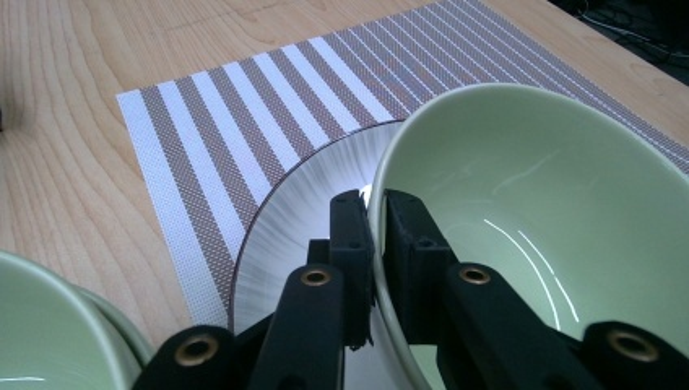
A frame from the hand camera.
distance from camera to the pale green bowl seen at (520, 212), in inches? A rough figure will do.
About 6in.
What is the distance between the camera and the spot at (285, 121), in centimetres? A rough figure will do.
About 22cm.
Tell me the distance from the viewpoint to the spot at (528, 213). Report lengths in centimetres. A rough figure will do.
About 16cm.
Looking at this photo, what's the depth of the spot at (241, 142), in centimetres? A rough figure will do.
About 21cm.
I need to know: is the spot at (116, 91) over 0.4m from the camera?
No.
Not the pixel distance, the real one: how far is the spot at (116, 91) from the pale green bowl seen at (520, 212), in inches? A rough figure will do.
About 10in.
